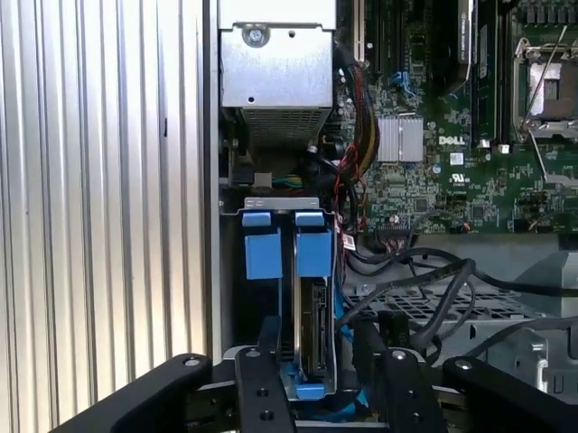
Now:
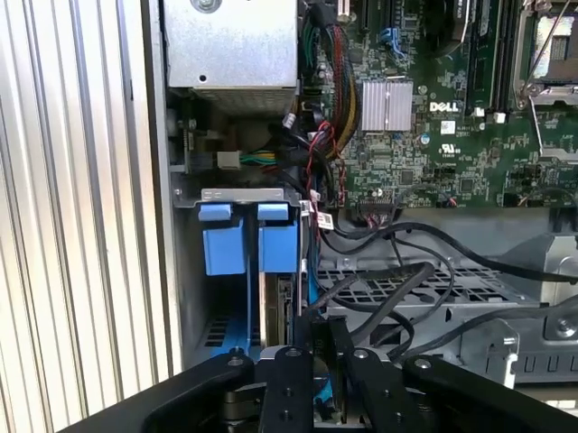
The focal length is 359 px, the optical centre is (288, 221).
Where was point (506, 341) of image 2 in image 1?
[534, 347]
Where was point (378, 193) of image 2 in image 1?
[395, 219]
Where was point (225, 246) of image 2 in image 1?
[264, 251]
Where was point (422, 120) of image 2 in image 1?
[432, 152]
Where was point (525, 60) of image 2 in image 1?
[522, 100]
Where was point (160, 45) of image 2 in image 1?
[217, 72]
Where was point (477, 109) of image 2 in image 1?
[482, 141]
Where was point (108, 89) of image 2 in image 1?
[146, 125]
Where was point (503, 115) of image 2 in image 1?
[507, 146]
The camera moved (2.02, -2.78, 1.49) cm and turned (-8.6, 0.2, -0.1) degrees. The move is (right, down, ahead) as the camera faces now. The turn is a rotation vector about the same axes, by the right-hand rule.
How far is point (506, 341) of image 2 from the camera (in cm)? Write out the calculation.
Match in image 1: (534, 347)
Lens distortion: small
Corrected for the turn = (534, 347) rotated by (8.6, -0.2, 0.1) degrees = (522, 289)
Disparity in y = 289 − 341 = -52 px
Pixels from centre = 289 − 221 = 68 px
Depth = (focal length × move down − pixels from centre × move ahead) / disparity = (359 × (-2.78) − 68 × 1.49) / (-52) = (-998.02 − 101.32) / (-52) = -1099.34 / (-52) = 21.1 cm
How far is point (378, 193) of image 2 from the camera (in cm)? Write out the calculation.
Match in image 1: (395, 219)
Lens distortion: small
Corrected for the turn = (395, 219) rotated by (8.6, -0.2, 0.1) degrees = (395, 165)
Disparity in y = 165 − 193 = -28 px
Pixels from centre = 165 − 221 = -56 px
Depth = (focal length × move down − pixels from centre × move ahead) / disparity = (359 × (-2.78) − (-56) × 1.49) / (-28) = (-998.02 − (-83.44)) / (-28) = -914.58 / (-28) = 32.7 cm
